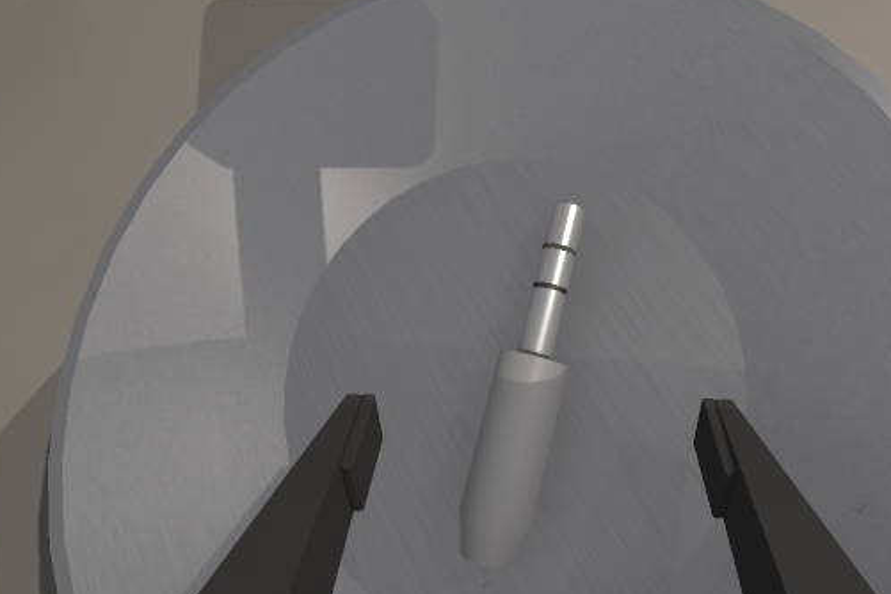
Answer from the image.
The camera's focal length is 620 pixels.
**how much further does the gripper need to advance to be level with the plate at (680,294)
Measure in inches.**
about 1 inch

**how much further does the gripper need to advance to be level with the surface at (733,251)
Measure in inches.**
about 1 inch

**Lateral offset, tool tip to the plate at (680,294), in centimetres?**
right 3 centimetres

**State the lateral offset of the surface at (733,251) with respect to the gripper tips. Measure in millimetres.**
right 35 millimetres

